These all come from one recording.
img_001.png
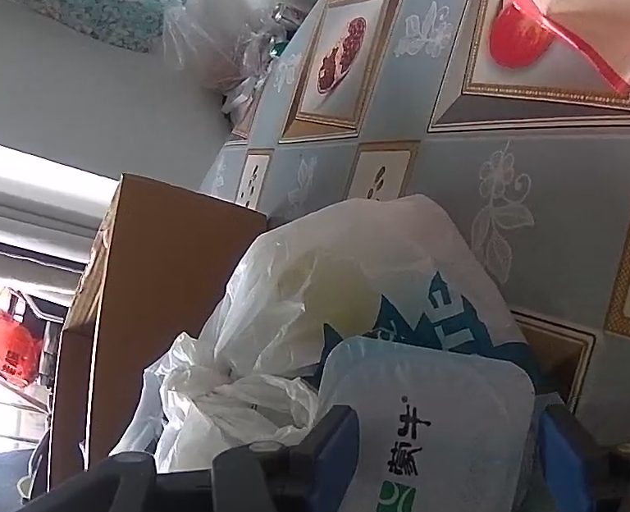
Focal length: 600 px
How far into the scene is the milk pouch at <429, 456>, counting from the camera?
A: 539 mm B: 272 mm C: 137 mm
C

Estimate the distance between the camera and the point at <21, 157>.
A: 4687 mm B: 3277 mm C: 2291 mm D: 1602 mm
D

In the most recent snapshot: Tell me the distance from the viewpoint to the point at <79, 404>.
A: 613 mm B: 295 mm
A

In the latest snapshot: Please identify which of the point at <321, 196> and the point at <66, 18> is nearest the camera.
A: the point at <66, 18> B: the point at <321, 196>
B

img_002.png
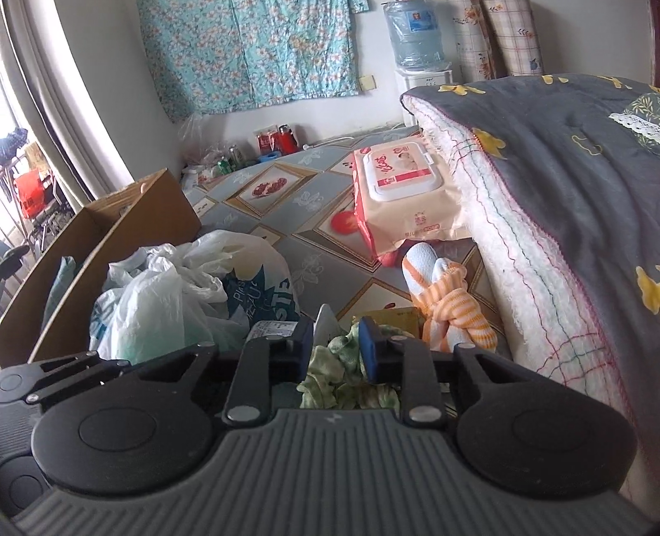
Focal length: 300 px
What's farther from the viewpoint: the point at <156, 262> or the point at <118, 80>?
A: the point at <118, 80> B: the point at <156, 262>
A

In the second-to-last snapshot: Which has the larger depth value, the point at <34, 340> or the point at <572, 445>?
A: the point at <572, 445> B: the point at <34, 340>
B

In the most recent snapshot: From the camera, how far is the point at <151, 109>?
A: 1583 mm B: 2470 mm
A

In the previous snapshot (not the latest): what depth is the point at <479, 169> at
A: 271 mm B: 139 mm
A

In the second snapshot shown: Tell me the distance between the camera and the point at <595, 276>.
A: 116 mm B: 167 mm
B

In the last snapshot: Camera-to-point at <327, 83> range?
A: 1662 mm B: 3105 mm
A

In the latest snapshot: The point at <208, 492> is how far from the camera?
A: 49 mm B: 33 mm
B

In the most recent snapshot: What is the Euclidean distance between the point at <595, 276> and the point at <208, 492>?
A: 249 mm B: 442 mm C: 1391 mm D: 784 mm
A

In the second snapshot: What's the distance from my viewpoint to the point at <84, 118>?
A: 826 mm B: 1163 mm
B

